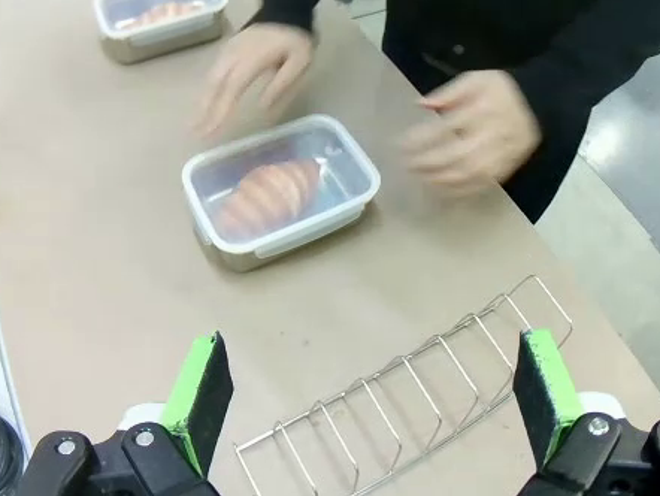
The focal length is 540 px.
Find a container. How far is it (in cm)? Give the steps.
Position in the image: (311, 183)
Endpoints: (196, 222), (368, 158)
Size in pixels = √((368 − 196)² + (222 − 158)²) = 184 px
True size ≈ 19.7 cm
Distance from the camera = focal length × true size ÷ size in pixels = 540 × 19.7 ÷ 184 = 57.8 cm
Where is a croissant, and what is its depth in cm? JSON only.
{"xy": [274, 193], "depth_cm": 56.2}
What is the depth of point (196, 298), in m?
0.528
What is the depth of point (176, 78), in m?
0.725
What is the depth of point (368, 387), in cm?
48.3
